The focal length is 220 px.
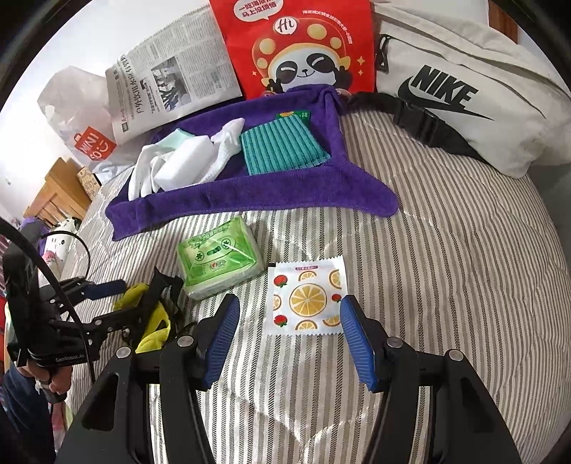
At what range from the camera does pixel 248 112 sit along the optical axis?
322mm

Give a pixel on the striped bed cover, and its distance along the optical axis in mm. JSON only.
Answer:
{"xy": [446, 268], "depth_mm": 154}

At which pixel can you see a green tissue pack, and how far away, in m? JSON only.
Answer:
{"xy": [218, 257], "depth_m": 0.182}

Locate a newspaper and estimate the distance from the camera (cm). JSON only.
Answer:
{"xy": [171, 79], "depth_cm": 27.2}

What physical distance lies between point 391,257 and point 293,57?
315 millimetres

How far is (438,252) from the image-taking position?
0.534ft

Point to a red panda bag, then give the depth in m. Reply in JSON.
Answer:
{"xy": [303, 54], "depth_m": 0.241}

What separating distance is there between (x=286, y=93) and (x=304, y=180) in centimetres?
21.1

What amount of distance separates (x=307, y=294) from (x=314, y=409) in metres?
0.091

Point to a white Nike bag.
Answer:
(464,89)

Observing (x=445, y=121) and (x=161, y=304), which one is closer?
(x=161, y=304)

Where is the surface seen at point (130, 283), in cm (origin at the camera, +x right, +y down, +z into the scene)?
(-20.0, 5.0, 21.9)

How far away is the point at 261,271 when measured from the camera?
7.39 inches

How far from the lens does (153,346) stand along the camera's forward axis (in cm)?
14.1

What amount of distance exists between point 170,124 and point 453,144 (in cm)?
48.3

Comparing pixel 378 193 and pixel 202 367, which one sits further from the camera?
pixel 378 193

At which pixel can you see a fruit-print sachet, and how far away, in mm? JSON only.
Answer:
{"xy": [307, 296], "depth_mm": 168}

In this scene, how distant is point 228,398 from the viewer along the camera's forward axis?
0.453ft

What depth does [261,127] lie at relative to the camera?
265 mm

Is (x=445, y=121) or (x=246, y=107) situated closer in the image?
(x=445, y=121)

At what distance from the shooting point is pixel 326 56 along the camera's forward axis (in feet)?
0.788

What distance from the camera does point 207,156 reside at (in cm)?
24.8

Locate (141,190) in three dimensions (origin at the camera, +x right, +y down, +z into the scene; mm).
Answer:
(-224, -80, 269)
